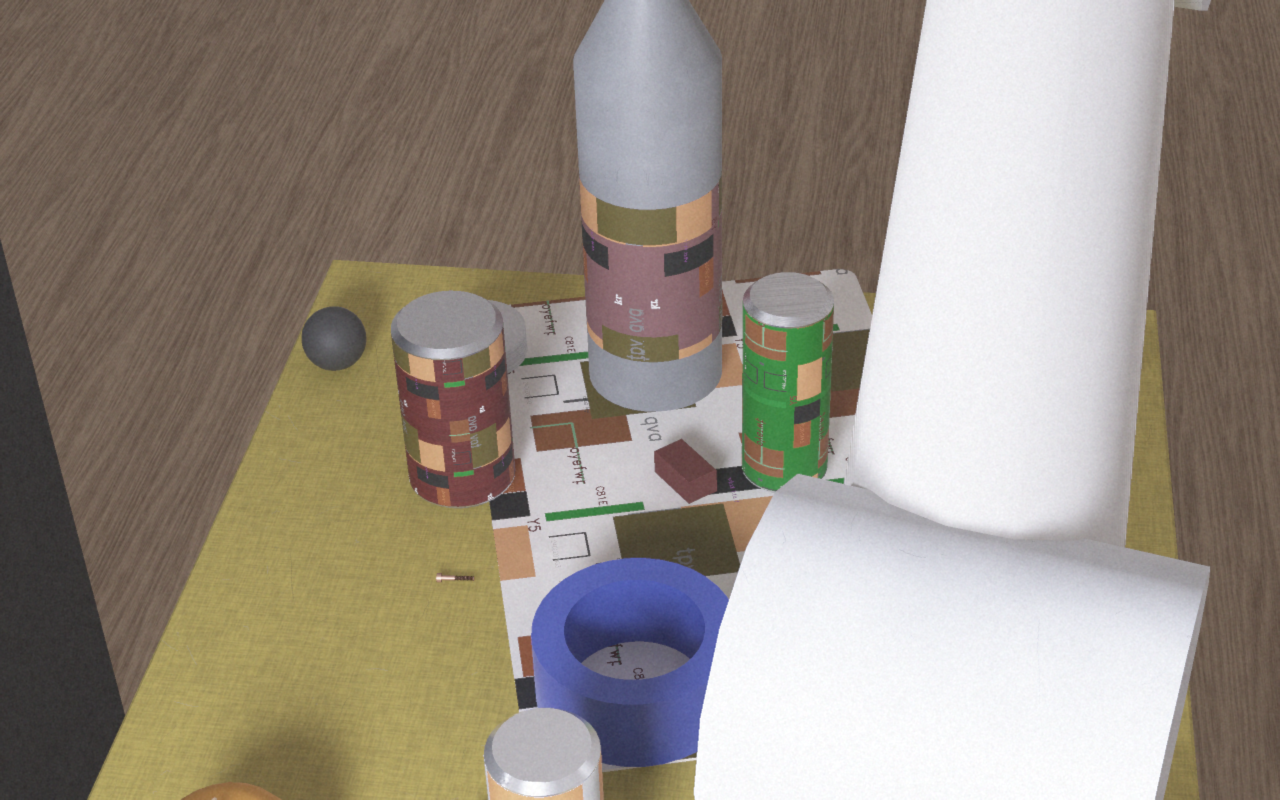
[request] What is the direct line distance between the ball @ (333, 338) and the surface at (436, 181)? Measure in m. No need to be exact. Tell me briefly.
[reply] Around 2.0 metres.
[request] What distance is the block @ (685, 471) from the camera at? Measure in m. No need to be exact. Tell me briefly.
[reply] Somewhere near 1.3 metres.
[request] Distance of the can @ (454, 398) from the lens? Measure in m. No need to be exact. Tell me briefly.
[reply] The can @ (454, 398) sits about 1.2 metres away.
